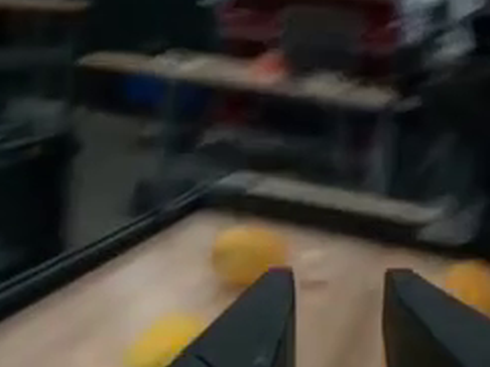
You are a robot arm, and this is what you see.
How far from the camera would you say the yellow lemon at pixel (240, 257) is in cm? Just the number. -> 59.9
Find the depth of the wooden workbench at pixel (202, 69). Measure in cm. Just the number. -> 329.6
